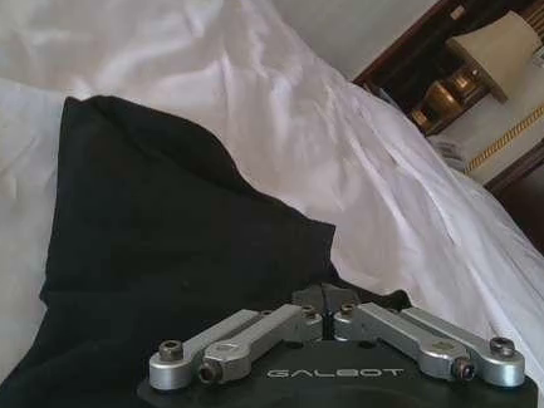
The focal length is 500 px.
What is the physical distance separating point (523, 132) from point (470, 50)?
1.534 ft

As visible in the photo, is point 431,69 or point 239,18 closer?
point 239,18

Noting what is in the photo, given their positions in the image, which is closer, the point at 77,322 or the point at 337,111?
the point at 77,322

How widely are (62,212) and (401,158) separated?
105.5cm

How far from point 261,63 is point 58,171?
55.9 cm

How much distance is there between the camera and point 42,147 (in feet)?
0.877

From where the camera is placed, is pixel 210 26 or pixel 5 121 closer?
pixel 5 121

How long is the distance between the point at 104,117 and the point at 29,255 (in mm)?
93

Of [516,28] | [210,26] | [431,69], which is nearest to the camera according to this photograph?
[210,26]

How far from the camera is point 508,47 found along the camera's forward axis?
7.405 feet

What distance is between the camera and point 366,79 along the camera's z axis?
11.877 feet

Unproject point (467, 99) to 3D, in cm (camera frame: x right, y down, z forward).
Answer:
(102.5, -54.5, 252.1)

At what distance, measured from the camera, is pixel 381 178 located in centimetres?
86.8

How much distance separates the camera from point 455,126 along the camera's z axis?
2675mm

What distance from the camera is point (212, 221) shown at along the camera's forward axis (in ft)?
0.934

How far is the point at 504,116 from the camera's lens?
2.444 meters

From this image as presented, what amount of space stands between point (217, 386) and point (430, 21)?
369.3 centimetres

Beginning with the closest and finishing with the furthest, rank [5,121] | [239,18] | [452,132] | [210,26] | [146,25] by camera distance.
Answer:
[5,121], [146,25], [210,26], [239,18], [452,132]

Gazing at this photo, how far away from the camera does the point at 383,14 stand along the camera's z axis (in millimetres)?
3453

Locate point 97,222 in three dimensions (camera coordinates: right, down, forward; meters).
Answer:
(-0.080, 0.008, 0.231)

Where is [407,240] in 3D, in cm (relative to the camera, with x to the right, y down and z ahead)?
(19.8, 5.3, 71.7)

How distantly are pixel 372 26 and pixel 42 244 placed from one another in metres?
3.620

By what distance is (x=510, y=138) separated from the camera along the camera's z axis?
7.674 ft
